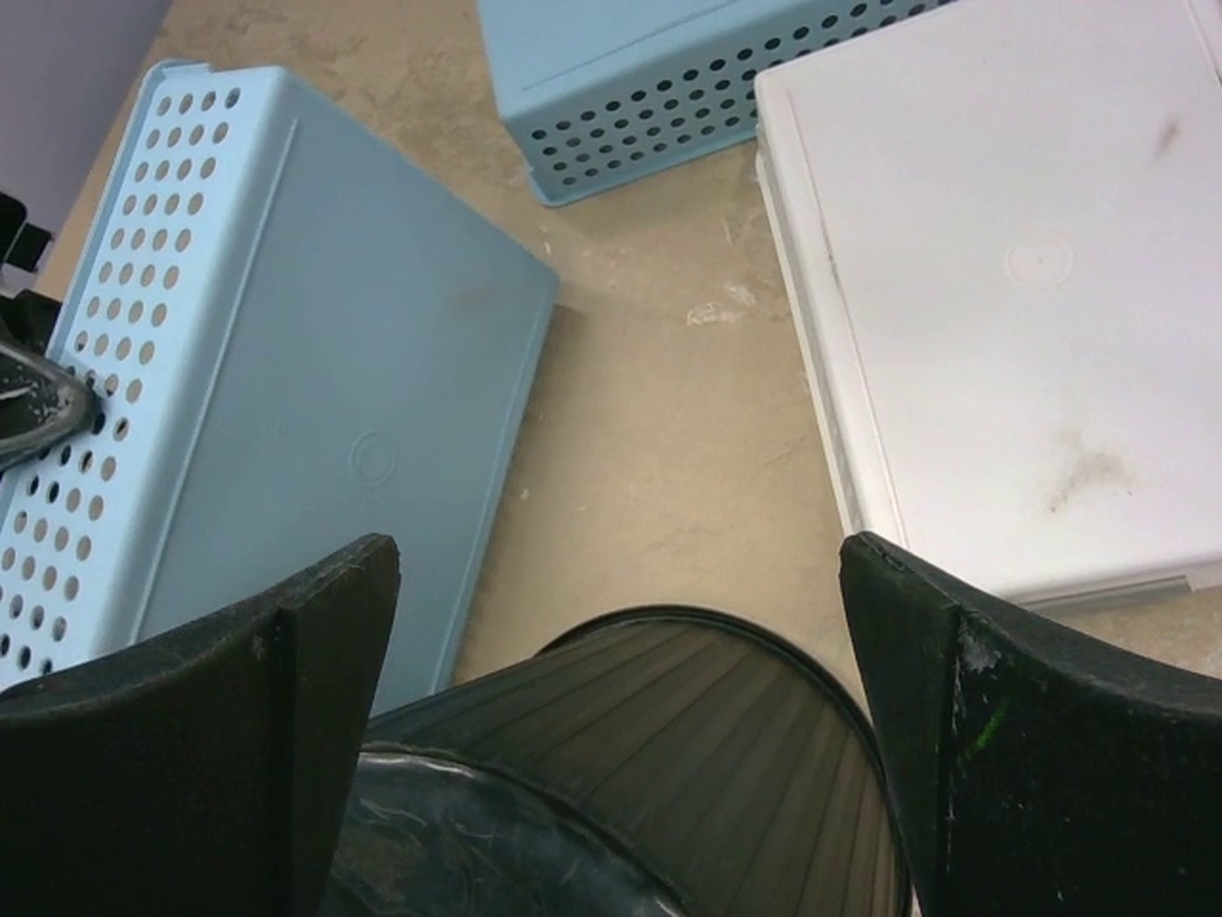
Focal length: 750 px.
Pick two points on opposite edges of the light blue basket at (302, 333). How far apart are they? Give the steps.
Real span ≈ 21.2 cm
Opposite edges: (50, 352), (502, 478)
Span in the image = √((502 - 50)² + (478 - 352)²) = 469 px
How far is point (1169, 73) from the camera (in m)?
0.308
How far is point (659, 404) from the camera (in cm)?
44.0
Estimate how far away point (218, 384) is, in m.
0.270
